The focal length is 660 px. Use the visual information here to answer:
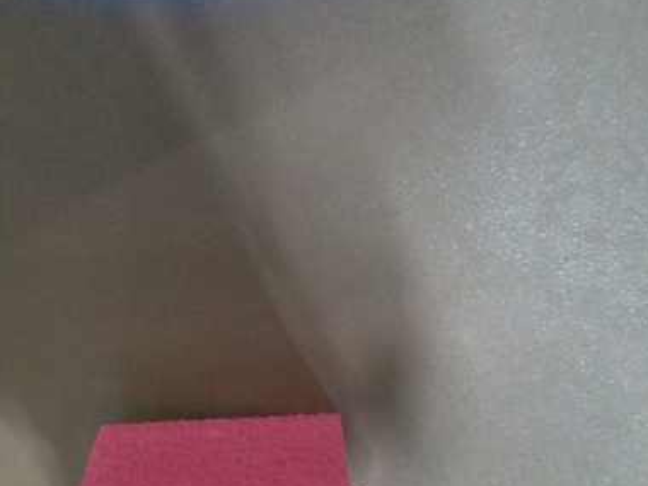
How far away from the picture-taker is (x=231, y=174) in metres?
0.146

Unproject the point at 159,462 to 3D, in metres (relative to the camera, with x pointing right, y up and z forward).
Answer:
(-0.035, -0.047, 0.137)

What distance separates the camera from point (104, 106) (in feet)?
0.470

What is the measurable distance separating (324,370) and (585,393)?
0.060 meters

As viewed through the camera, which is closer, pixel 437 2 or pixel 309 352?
pixel 437 2

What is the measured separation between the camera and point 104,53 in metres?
0.140

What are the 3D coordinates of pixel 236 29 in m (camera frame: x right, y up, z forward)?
(-0.018, 0.044, 0.138)

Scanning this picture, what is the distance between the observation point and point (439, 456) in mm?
162

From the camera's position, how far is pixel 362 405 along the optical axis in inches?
6.26

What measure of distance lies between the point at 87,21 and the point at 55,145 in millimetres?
28

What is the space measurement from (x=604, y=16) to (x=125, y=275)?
0.115m

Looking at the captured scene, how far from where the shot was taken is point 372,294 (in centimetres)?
15.2

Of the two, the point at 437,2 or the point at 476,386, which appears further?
the point at 476,386

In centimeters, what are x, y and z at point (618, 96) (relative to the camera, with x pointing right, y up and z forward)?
(5.8, 2.9, 13.9)

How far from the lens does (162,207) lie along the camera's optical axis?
0.149 m

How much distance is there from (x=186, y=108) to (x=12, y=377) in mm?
84

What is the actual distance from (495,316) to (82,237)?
97 millimetres

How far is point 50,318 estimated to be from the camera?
0.515ft

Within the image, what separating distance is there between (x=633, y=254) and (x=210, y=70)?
9.8 cm

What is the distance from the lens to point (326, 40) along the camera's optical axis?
0.138 metres
